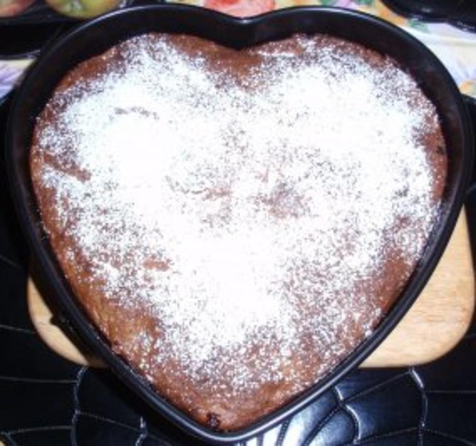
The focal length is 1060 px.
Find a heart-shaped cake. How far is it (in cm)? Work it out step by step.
Pixel: (238, 208)
Endpoints: (50, 233), (444, 179)
Apparent size = √((444 − 50)² + (233 − 179)²) = 398 px
Actual size ≈ 23.5 cm
Distance from the camera = focal length × actual size / apparent size = 1060 × 23.5 / 398 = 62.6 cm
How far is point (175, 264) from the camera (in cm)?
60.7
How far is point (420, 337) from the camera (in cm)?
65.6
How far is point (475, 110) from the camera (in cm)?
70.4
